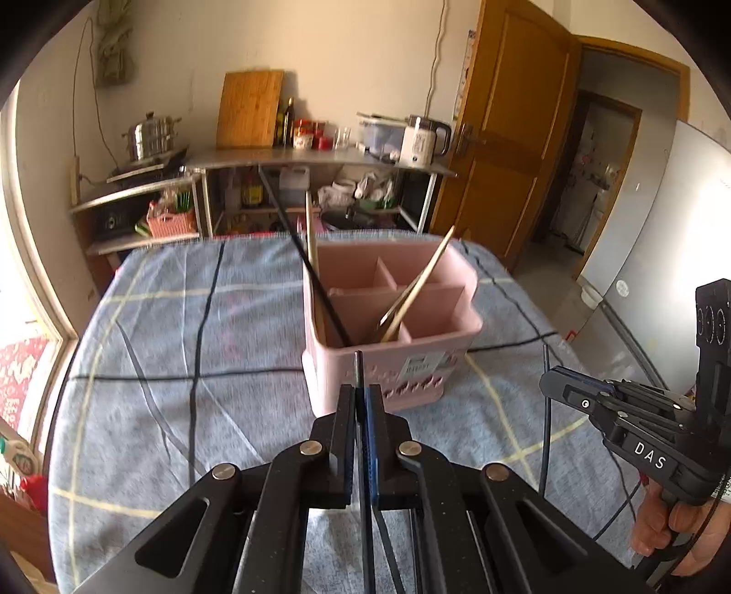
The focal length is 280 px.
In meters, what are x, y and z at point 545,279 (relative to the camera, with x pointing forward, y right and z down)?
(2.120, 1.639, -0.360)

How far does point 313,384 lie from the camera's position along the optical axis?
0.279m

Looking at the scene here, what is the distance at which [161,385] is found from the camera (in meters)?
0.250

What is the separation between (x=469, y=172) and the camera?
125.9 cm

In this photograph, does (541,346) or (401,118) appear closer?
(541,346)

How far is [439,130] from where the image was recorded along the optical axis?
1018 mm

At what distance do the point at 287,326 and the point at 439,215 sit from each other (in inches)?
52.11

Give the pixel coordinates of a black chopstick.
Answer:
(359, 368)

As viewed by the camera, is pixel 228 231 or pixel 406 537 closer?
pixel 406 537

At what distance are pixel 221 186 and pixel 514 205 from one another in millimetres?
1690

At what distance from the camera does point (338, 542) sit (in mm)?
179

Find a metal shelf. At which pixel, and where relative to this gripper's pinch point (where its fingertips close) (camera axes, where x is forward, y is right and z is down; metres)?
(319,157), offset (0.929, -0.184, -0.734)

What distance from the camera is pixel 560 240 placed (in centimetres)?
279.9

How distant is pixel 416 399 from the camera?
290 millimetres

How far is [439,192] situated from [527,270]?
1372 mm

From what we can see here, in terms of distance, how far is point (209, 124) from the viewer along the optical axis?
1.055 m

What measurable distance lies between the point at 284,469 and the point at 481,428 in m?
0.267

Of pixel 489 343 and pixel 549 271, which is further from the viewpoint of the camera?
pixel 549 271

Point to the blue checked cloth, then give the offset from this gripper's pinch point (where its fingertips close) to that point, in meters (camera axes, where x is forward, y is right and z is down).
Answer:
[160, 365], offset (0.137, -0.239, 0.019)

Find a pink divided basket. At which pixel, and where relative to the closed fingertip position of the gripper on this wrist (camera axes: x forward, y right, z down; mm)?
(329, 379), offset (89, -26, 12)

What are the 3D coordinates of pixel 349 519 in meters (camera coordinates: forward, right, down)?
(0.196, -0.011, 0.171)
